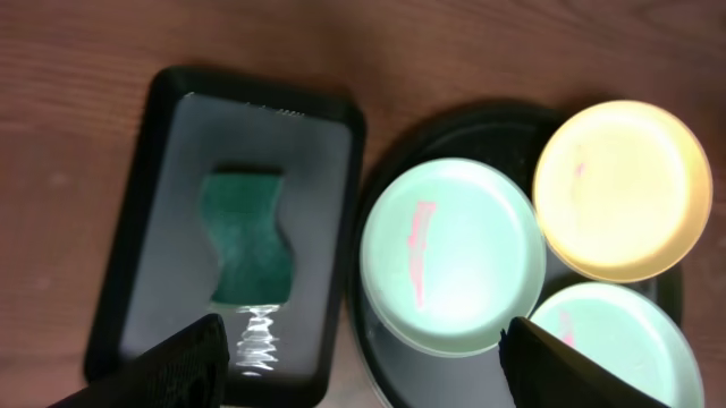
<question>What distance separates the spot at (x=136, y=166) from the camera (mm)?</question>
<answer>296 mm</answer>
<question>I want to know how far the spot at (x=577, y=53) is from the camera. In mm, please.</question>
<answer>431 mm</answer>
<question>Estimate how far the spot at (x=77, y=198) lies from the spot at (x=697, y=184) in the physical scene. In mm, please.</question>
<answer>601 mm</answer>
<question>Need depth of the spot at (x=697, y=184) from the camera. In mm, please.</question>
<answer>377 mm</answer>
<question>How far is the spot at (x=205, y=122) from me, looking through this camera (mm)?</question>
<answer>348 mm</answer>
